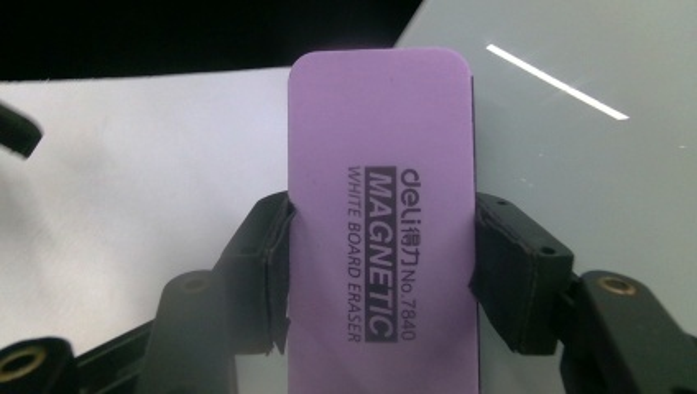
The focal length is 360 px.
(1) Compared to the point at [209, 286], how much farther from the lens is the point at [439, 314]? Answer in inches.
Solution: 0.8 inches
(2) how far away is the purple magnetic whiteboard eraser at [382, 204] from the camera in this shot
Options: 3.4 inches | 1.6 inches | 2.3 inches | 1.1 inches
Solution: 3.4 inches
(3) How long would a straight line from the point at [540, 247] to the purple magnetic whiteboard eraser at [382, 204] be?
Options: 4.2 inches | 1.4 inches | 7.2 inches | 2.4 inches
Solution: 1.4 inches
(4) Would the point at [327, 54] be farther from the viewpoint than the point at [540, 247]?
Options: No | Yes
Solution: Yes
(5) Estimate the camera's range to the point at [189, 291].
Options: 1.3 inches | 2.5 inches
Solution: 2.5 inches
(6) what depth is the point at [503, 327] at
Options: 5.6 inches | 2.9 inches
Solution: 2.9 inches
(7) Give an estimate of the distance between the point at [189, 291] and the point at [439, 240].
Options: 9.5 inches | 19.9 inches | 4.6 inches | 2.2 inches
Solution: 2.2 inches
